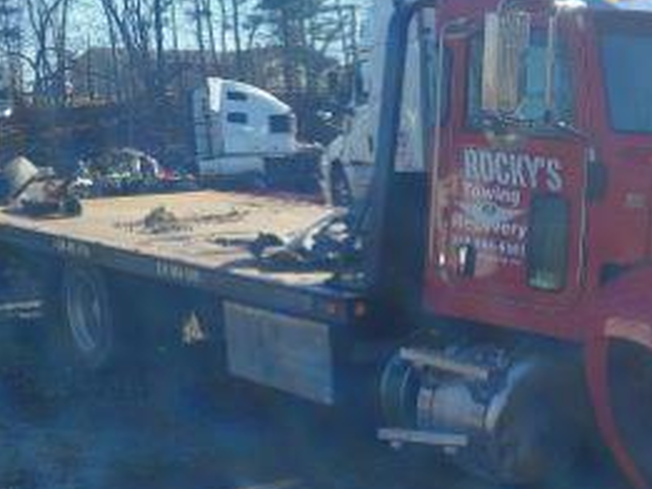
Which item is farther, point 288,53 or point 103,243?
point 288,53

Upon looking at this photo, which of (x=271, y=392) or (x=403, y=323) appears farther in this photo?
(x=271, y=392)

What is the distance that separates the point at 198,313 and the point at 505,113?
15.1 ft

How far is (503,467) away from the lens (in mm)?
7076

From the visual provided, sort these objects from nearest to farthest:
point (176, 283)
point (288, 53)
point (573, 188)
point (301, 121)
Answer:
point (573, 188), point (176, 283), point (301, 121), point (288, 53)

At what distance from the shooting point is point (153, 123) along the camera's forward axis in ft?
145

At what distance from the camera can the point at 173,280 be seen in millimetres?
9808

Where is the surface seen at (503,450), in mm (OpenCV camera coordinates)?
(880, 1029, 7059)

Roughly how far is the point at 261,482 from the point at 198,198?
6237 mm

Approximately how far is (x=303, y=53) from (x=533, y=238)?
154ft

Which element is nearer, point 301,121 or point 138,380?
point 138,380

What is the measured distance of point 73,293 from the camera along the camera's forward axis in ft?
39.6

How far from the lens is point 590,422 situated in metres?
7.14

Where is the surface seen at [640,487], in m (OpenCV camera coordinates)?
(1.48, 1.15, 6.59)

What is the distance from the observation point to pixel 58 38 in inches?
2098

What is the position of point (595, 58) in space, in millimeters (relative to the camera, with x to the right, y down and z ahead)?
(1281, -890, 6736)

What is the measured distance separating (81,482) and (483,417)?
2518 mm

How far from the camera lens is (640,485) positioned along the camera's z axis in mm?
6571

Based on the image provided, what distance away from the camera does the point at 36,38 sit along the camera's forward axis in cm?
5480

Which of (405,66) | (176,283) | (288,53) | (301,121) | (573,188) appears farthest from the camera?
(288,53)

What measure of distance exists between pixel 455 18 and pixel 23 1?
5006cm

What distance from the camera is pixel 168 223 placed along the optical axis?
1178 cm

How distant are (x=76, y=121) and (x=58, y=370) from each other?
33.3 meters
